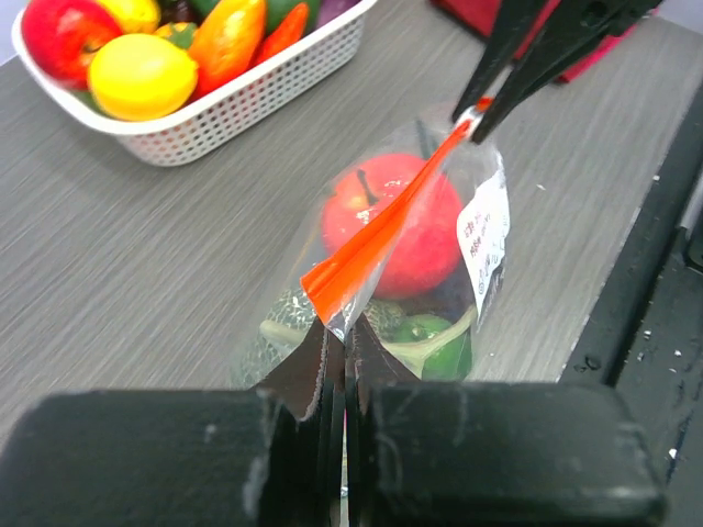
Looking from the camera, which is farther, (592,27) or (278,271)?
(278,271)

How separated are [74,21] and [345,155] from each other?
0.858 feet

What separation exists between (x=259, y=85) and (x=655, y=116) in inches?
17.85

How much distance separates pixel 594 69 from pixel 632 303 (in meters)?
0.308

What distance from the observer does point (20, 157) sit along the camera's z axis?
1.489 ft

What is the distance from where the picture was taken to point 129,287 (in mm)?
395

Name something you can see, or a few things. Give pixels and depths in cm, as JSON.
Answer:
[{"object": "orange-red zipper", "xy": [379, 236], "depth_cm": 14.7}]

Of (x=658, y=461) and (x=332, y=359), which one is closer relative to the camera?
(x=332, y=359)

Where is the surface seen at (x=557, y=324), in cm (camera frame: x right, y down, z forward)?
(18.6, 5.3, 38.9)

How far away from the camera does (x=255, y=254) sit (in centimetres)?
41.2

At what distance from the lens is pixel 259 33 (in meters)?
0.388

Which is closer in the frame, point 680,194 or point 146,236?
point 146,236

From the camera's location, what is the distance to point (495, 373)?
1.211 feet

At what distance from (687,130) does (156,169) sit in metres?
0.601

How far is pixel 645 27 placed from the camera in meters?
0.568

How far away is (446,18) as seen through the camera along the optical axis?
0.564m

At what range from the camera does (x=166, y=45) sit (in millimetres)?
350

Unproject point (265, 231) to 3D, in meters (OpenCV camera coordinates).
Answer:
(-0.086, -0.034, 0.423)
